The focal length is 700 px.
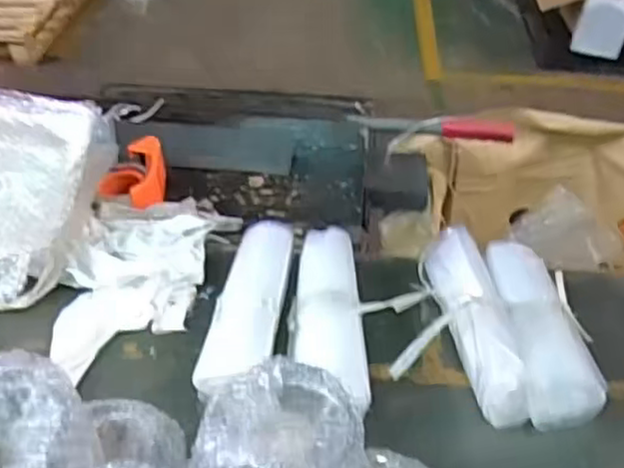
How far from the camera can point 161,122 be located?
1185 millimetres

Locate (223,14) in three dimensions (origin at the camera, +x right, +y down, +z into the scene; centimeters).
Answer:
(-32.8, -81.2, 258.6)

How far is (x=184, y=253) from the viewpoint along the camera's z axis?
86.5cm

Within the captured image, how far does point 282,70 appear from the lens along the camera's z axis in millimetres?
2483

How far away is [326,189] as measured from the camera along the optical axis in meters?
1.024

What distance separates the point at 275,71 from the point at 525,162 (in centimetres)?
142.1

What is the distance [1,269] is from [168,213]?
0.732 feet

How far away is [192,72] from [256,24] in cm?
33.4

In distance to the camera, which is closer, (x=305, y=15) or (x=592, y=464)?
(x=592, y=464)

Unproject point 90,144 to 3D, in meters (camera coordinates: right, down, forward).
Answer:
(-0.275, -0.112, 0.876)

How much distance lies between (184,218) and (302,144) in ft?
0.912

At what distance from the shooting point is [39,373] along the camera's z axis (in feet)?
1.583

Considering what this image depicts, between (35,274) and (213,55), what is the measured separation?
1931 mm

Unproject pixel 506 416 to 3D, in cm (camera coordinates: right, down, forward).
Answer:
(19.1, 17.9, 68.0)

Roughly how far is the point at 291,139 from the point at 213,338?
0.468 metres

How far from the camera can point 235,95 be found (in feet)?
4.781

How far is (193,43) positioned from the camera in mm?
2666

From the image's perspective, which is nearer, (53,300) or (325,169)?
(53,300)

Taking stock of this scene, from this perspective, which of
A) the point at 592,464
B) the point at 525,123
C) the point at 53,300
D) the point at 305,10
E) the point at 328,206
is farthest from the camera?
the point at 305,10

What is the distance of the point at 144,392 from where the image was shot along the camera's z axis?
2.341 feet

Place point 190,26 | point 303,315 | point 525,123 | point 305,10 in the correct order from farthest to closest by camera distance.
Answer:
1. point 190,26
2. point 305,10
3. point 525,123
4. point 303,315

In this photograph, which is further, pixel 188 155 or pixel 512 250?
pixel 188 155

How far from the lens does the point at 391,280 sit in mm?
847
